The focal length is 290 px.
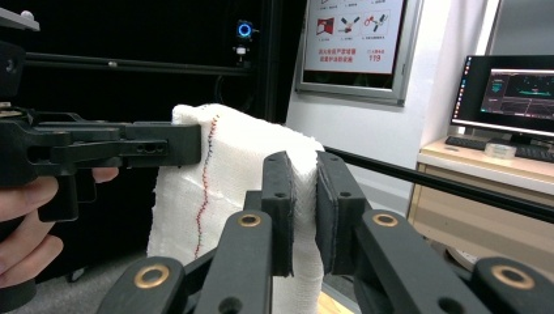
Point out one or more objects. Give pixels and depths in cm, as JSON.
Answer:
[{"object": "cloth", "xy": [229, 170], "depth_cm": 15.0}]

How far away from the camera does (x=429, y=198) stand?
1298mm

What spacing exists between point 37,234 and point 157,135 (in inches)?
3.45

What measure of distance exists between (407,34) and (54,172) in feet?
4.467

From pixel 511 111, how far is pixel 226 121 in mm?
1650

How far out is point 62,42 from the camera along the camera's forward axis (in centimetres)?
92.2

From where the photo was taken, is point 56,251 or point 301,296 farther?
point 56,251

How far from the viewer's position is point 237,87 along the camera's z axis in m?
1.502

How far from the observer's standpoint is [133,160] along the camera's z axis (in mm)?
155

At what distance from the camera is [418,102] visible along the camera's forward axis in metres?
1.226

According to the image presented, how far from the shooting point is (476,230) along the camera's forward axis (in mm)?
1187

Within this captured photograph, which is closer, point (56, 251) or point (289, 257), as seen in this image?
point (289, 257)

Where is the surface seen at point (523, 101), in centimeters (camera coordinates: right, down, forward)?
(113.8, -25.5, 130.0)

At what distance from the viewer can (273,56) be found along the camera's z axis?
1.386 meters

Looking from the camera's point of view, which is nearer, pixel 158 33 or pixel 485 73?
pixel 158 33

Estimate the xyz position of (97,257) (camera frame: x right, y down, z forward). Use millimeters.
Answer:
(-879, 492, 1383)

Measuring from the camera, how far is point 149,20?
1.092 meters

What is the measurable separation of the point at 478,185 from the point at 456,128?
1.764 feet
